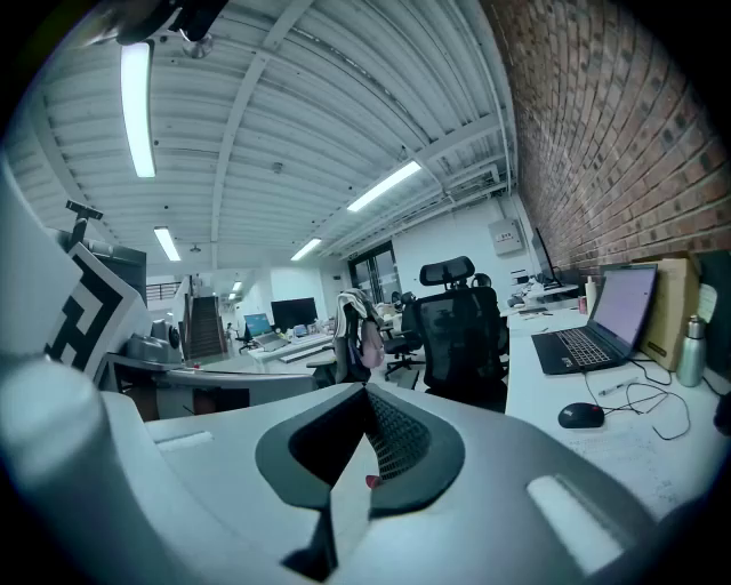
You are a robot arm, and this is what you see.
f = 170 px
* **camera-to-spot at pixel (447, 209) distance:** 10.4 feet
* **the spot at pixel (348, 299) camera distance:** 4.5 feet
* **the spot at pixel (481, 195) camera depth:** 9.1 feet
* **the spot at pixel (422, 198) compared to the spot at pixel (431, 290), nearer:** the spot at pixel (422, 198)
* **depth reading for the spot at pixel (409, 251):** 13.6 feet
* **the spot at pixel (294, 274) distance from lens:** 13.9 feet
